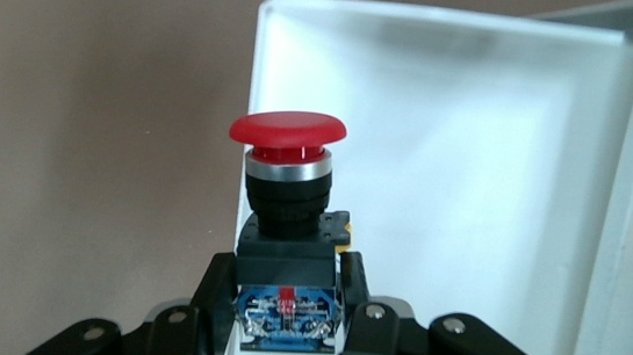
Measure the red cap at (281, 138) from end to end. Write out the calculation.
True span: about 3.6 cm
Opposite edges: (232, 138), (342, 138)
Span in pixels = 342 - 232 = 110 px
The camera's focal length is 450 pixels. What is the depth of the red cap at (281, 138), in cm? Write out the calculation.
Depth = focal length * true span / span in pixels = 450 * 3.6 / 110 = 14.7 cm
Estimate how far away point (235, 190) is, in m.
0.421
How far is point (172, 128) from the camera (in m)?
0.410
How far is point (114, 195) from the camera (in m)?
0.425
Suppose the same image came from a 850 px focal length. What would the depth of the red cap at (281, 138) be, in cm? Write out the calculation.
Depth = focal length * true span / span in pixels = 850 * 3.6 / 110 = 27.8 cm
